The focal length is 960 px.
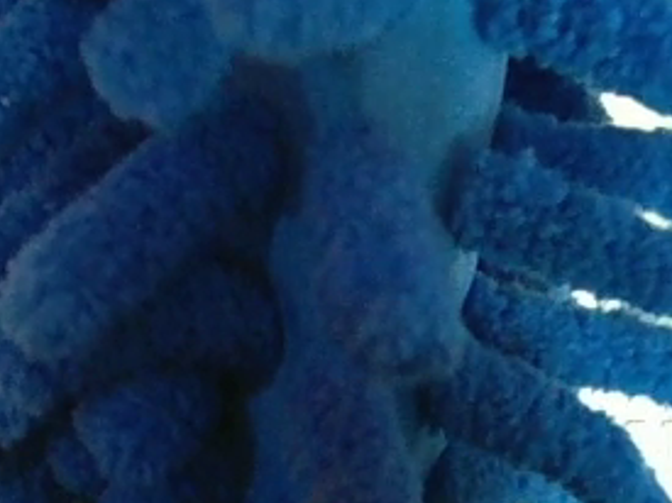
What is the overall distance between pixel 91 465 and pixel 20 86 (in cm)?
3.0

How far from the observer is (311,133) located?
6.7 cm

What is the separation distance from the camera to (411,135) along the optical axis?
0.07m

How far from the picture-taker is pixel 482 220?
0.07 m

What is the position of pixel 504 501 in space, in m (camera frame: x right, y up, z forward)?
(0.015, -0.022, 0.085)

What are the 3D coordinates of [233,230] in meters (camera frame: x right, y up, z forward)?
(-0.007, 0.001, 0.068)

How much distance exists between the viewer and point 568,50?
72 mm

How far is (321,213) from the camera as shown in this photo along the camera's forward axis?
0.07 metres

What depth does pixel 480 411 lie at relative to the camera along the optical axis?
78mm

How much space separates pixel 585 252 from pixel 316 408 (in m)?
0.02

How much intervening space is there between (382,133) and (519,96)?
0.072 feet

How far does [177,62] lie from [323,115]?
0.01m

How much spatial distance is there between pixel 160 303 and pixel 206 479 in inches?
0.59

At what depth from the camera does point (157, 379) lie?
0.07 m

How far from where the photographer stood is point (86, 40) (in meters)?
0.07

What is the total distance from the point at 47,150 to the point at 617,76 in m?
0.04

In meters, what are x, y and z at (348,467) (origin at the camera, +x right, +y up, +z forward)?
(0.001, -0.015, 0.066)

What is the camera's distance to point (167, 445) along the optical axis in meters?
0.07
